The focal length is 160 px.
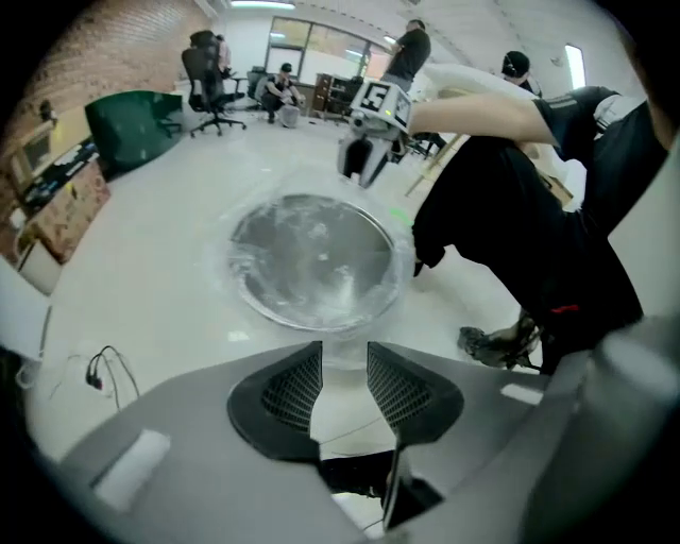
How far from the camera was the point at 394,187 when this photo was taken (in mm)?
1214

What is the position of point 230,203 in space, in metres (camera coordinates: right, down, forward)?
(-0.529, -0.302, 0.640)

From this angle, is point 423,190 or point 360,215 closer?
point 360,215

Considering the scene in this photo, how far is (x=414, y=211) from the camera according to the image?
1041mm

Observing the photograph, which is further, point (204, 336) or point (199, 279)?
point (199, 279)

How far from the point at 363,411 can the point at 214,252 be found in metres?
0.690

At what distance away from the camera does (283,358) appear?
2.81 inches

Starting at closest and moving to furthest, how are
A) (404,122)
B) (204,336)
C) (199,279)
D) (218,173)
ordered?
(404,122)
(204,336)
(199,279)
(218,173)

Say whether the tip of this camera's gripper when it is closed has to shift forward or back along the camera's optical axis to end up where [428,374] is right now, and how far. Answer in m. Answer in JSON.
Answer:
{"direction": "back", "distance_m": 0.055}

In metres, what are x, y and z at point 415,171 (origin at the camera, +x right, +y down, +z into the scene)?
(0.989, -1.280, 1.849)

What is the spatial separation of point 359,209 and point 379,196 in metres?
0.854

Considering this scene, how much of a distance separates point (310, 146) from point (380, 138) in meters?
1.579

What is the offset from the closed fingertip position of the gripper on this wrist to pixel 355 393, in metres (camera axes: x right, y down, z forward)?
(0.028, 0.285, 0.252)

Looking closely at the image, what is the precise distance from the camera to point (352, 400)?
1.148ft

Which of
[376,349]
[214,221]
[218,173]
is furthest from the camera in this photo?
[218,173]

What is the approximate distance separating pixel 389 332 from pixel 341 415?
0.944ft

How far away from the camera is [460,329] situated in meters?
0.551

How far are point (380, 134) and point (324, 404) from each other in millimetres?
601

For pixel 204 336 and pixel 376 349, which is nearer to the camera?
pixel 376 349

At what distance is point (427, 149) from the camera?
3073 millimetres

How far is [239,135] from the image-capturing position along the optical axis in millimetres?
1273

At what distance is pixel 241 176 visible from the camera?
79.2 cm

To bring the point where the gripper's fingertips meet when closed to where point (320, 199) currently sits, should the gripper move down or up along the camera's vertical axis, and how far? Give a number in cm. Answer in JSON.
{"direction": "up", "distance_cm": 18.2}

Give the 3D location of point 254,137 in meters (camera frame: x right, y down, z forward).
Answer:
(-0.922, -1.367, 1.290)

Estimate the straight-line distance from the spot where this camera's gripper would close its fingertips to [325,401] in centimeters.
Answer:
36.8

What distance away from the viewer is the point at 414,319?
544 millimetres

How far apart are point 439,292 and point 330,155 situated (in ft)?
4.745
